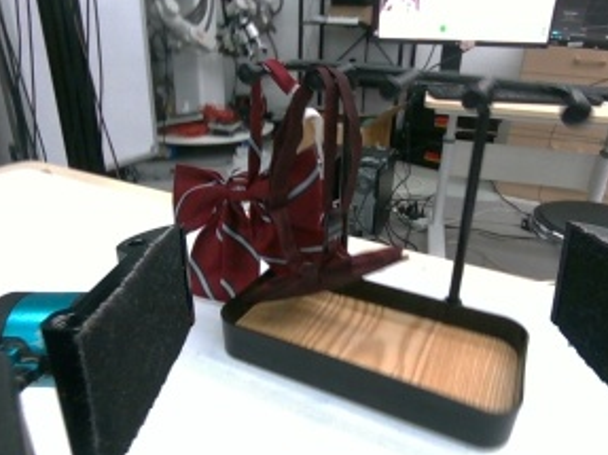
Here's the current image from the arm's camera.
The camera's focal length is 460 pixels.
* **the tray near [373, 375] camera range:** 0.26 m
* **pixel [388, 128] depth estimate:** 2.69 m
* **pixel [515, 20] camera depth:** 1.48 m
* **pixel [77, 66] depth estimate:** 1.30 m
